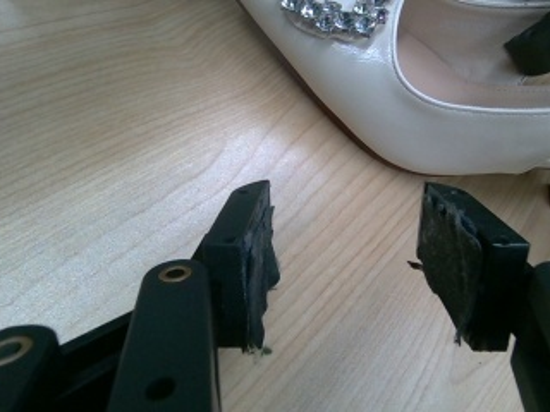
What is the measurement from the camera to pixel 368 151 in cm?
17.0

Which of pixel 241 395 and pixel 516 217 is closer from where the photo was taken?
pixel 241 395

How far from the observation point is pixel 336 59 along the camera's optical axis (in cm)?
14.2

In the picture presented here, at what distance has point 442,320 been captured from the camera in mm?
150

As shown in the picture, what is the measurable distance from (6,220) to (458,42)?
200 mm

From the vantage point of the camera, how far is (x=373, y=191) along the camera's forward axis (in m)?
0.163

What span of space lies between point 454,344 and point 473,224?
96 mm

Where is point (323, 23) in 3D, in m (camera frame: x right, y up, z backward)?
(0.019, 0.069, -0.138)

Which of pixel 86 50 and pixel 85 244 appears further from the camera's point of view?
pixel 86 50

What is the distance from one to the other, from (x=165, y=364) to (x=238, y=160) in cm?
10.5

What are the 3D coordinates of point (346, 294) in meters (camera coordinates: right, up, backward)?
(0.028, -0.034, -0.143)

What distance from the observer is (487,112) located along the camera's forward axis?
13.1 cm

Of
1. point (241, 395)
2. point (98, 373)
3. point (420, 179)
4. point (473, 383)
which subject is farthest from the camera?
point (420, 179)

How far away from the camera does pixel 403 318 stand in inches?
5.72

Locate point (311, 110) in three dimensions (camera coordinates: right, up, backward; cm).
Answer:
(1.7, 4.3, -16.9)

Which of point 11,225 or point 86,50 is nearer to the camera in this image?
point 11,225

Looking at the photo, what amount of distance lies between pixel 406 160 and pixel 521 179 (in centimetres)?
8.7

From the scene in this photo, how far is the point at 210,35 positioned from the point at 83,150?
7.5cm

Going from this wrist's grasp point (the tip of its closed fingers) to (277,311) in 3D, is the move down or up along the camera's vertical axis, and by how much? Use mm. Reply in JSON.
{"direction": "down", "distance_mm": 36}

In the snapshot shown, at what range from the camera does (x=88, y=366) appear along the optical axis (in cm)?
6.7

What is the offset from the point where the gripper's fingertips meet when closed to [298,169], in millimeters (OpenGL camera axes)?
(-10, 17, -46)

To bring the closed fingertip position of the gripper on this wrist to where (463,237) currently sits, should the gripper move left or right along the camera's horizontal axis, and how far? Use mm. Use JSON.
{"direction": "right", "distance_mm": 21}

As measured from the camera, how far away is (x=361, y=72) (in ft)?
0.458

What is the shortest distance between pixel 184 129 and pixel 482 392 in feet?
0.521

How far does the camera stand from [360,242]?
0.498 feet

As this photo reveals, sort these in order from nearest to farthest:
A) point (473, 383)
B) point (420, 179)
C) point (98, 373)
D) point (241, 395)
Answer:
1. point (98, 373)
2. point (241, 395)
3. point (473, 383)
4. point (420, 179)

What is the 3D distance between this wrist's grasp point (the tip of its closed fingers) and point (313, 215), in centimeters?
4.1
